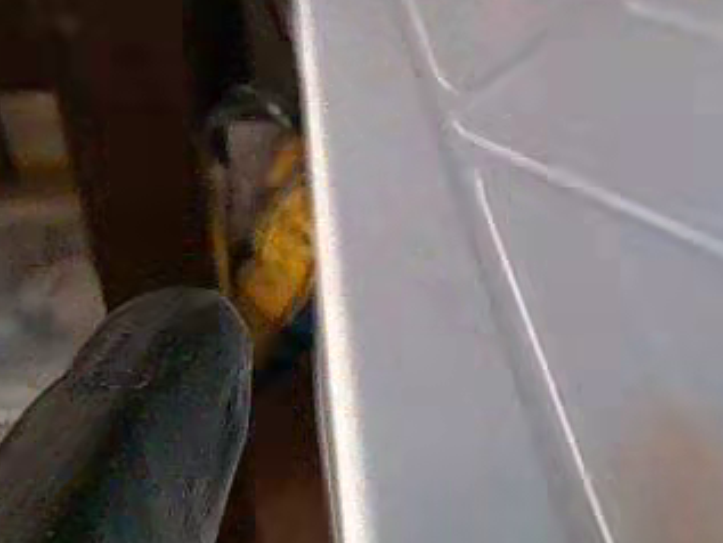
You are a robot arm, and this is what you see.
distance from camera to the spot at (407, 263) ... 17.0 centimeters
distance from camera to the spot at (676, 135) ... 21.0 centimeters
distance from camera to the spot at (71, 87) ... 42.2 centimeters
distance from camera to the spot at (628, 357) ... 14.8 centimeters
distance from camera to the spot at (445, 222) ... 18.1 centimeters
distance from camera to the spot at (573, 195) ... 18.9 centimeters
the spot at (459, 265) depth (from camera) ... 17.0 centimeters
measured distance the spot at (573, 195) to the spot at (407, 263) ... 4.3 centimeters
